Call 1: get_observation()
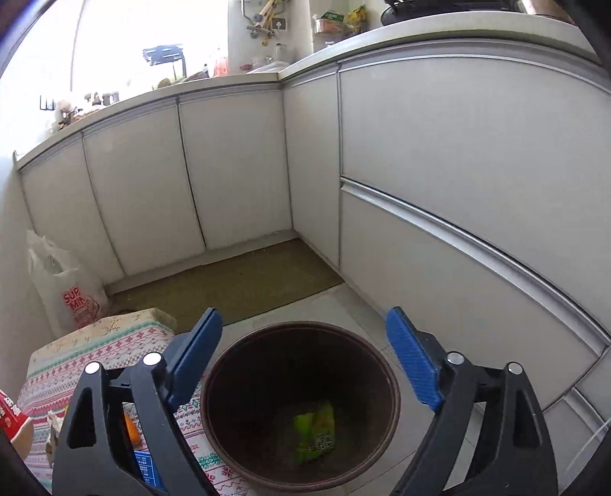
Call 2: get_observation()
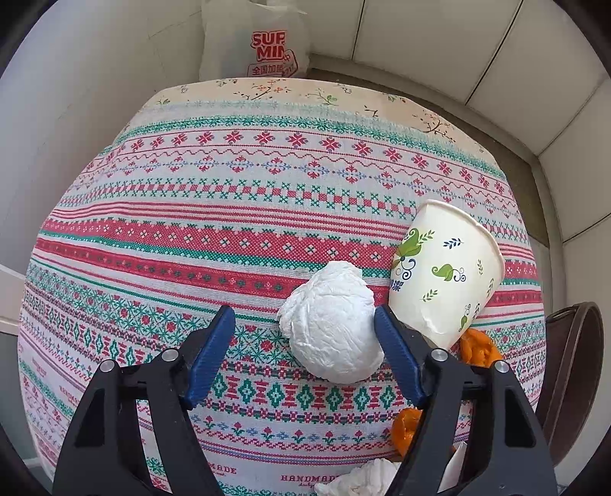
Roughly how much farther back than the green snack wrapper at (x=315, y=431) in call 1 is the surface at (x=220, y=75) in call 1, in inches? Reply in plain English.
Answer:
How much farther the surface at (x=220, y=75) in call 1 is than the green snack wrapper at (x=315, y=431) in call 1 from the camera: 26.9 inches.
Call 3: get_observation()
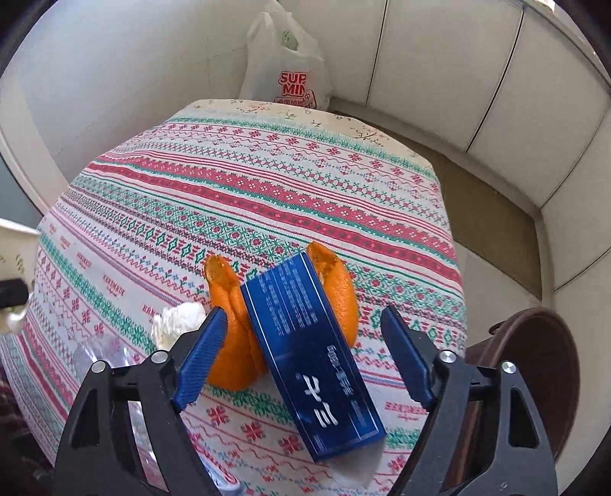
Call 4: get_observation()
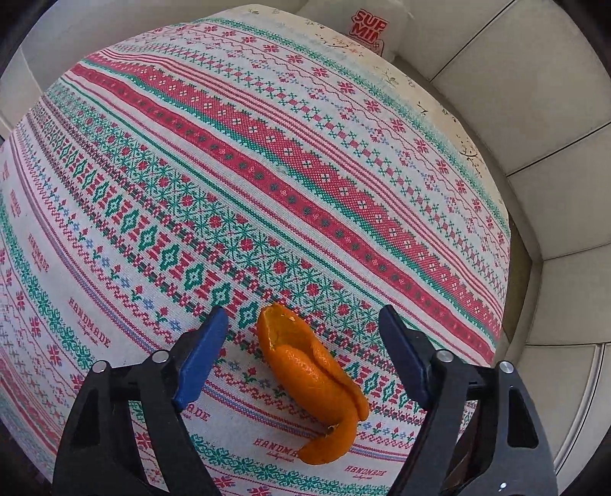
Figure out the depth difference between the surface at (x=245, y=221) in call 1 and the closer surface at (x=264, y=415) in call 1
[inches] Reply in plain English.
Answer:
Compared with the surface at (x=264, y=415) in call 1, the surface at (x=245, y=221) in call 1 is farther from the lens by 22.4 inches.
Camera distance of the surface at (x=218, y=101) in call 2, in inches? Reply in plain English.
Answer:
The z-distance from the camera to the surface at (x=218, y=101) in call 2 is 8.1 inches.
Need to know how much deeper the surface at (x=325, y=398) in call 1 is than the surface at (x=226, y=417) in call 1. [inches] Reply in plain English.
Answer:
The depth gap between the surface at (x=226, y=417) in call 1 and the farther surface at (x=325, y=398) in call 1 is 6.8 inches.
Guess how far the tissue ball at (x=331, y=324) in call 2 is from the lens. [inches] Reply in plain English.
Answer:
The tissue ball at (x=331, y=324) in call 2 has a depth from the camera of 4.4 inches.
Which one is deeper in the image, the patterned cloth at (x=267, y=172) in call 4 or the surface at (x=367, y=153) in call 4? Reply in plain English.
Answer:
Of the two, the surface at (x=367, y=153) in call 4 and the patterned cloth at (x=267, y=172) in call 4, the farther is the surface at (x=367, y=153) in call 4.
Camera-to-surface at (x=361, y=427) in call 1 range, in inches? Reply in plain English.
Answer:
The distance between the lens and the surface at (x=361, y=427) in call 1 is 13.2 inches.
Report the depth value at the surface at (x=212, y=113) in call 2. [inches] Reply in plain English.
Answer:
The surface at (x=212, y=113) in call 2 lies at roughly 7.8 inches from the camera.
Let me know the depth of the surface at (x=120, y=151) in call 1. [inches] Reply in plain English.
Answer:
The range from the camera to the surface at (x=120, y=151) in call 1 is 23.6 inches.
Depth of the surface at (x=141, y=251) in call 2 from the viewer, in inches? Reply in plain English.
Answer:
In camera coordinates, the surface at (x=141, y=251) in call 2 has a depth of 5.8 inches.
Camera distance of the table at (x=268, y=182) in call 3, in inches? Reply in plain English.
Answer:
The distance from the camera to the table at (x=268, y=182) in call 3 is 9.7 inches.
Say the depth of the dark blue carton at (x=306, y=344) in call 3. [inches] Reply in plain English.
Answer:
The dark blue carton at (x=306, y=344) in call 3 has a depth from the camera of 4.1 inches.
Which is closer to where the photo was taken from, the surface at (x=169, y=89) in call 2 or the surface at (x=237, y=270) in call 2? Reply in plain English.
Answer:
Comparing the surface at (x=169, y=89) in call 2 with the surface at (x=237, y=270) in call 2, the nearer to the camera is the surface at (x=237, y=270) in call 2.
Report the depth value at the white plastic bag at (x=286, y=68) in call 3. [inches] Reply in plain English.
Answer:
Along the camera's viewing axis, the white plastic bag at (x=286, y=68) in call 3 is 22.0 inches out.
